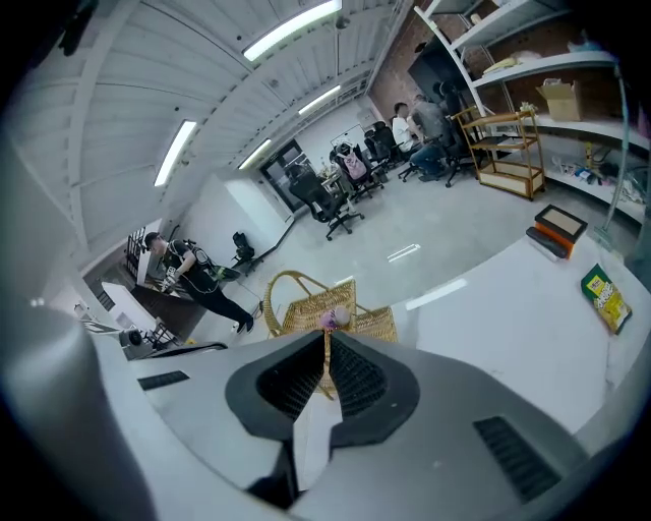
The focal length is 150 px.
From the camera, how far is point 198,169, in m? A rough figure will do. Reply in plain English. From the lens, point 198,169 is about 2.64 meters away.
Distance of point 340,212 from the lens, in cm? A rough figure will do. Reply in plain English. Seen from the camera, point 340,212 lies at a depth of 235 centimeters.
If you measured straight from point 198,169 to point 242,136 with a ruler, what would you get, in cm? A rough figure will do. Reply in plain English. As the crow flies, point 198,169 to point 242,136 is 129 centimeters.
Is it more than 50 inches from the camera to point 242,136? Yes.
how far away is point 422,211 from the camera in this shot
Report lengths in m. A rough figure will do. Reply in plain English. Measured from the camera, point 422,211 is 1.51 meters away.
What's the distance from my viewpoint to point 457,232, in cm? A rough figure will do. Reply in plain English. Point 457,232 has a depth from the camera of 102 centimeters.
